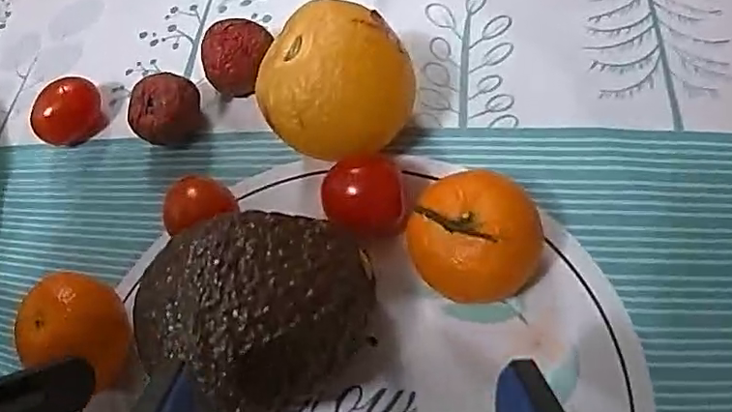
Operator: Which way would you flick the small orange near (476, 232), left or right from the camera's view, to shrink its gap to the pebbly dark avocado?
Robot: left
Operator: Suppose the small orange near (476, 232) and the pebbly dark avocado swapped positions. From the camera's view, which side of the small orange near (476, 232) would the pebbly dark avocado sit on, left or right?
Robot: right
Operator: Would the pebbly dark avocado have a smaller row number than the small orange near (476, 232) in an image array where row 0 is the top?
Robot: no
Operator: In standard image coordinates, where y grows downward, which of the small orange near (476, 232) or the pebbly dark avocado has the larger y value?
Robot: the pebbly dark avocado
